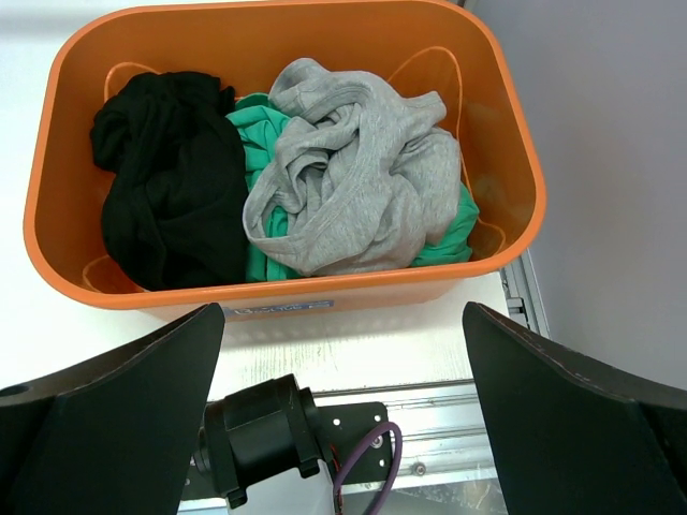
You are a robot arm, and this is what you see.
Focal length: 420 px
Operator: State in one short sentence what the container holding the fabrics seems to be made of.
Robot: It seems to be made of smooth, hard plastic.
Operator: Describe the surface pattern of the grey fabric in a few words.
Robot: Heathered, mottled grey
Operator: The orange bin at pixel [322, 38]: how much farther than pixel [54, 453]? No need to be exact.
Robot: ~35 centimeters
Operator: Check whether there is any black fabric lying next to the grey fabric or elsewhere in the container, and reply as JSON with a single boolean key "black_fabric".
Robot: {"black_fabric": true}
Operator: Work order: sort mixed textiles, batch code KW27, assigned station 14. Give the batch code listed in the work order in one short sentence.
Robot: The batch code is KW27.
Operator: how far the orange bin at pixel [322, 38] from pixel [47, 35]
No need to be exact.
Robot: ~43 centimeters
